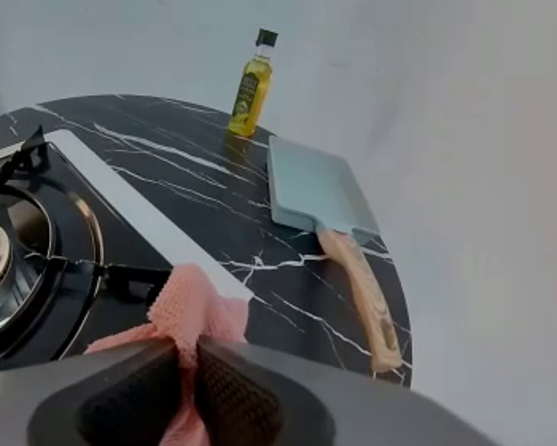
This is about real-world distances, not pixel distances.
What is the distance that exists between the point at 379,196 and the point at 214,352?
71.6 centimetres

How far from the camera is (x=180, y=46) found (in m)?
0.679

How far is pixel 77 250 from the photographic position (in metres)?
0.105

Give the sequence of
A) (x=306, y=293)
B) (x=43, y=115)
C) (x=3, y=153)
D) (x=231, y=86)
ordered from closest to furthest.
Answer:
(x=3, y=153)
(x=306, y=293)
(x=43, y=115)
(x=231, y=86)

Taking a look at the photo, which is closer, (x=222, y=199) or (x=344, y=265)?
(x=344, y=265)

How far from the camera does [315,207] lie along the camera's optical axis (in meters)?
0.375

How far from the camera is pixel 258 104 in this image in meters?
0.455

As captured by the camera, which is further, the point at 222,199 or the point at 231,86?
the point at 231,86

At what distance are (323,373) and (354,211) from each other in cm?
34.1

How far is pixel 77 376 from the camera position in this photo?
49mm

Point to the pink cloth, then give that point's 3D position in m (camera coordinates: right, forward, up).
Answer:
[193,308], at (-0.038, 0.103, -0.040)

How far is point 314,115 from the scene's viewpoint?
79.4 cm

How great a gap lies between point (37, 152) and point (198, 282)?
0.655 ft

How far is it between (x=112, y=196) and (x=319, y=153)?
1.305 ft

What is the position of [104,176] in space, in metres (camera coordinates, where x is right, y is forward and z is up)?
(-0.139, 0.159, 0.040)

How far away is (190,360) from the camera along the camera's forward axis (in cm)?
9.3

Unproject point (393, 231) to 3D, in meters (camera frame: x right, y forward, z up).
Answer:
(0.332, 0.709, -0.024)

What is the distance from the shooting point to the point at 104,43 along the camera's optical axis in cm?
50.1
